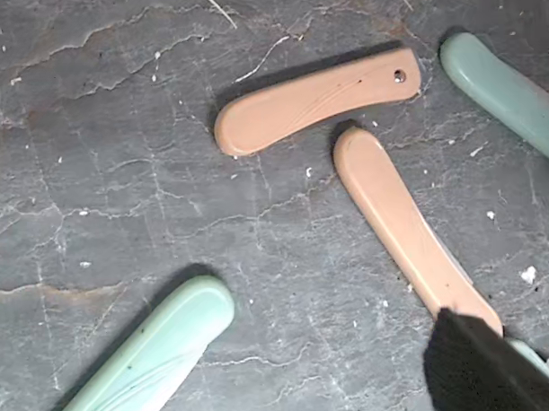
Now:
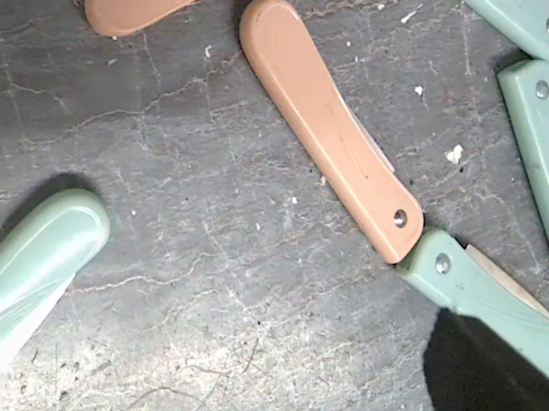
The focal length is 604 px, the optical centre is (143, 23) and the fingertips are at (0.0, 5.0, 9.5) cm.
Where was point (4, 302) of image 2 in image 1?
[152, 363]
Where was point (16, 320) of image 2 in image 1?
[161, 379]
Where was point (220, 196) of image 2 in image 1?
[322, 294]
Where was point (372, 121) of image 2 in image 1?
[450, 239]
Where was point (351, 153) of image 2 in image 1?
[432, 263]
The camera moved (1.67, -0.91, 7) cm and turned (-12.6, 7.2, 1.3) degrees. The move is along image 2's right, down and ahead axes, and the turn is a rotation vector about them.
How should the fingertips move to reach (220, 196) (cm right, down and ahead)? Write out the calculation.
In image 1: (322, 294)
Lens distortion: small, but non-square pixels can throw off triangulation
Estimated depth ≈ 20.6 cm
Right of the camera ≈ 2.6 cm
Down from the camera ≈ 5.6 cm
From the fingertips = (right, down, depth) - fingertips = (2.6, 5.6, 20.6) - (0.0, 5.0, 9.5) = (2.6, 0.6, 11.1) cm
Would closing now pinch that exact spot? no
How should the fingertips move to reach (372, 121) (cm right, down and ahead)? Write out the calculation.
In image 1: (450, 239)
Lens distortion: small, but non-square pixels can throw off triangulation
Estimated depth ≈ 22.2 cm
Right of the camera ≈ 8.4 cm
Down from the camera ≈ 3.4 cm
From the fingertips = (right, down, depth) - fingertips = (8.4, 3.4, 22.2) - (0.0, 5.0, 9.5) = (8.4, -1.6, 12.7) cm
Would closing now pinch that exact spot? no
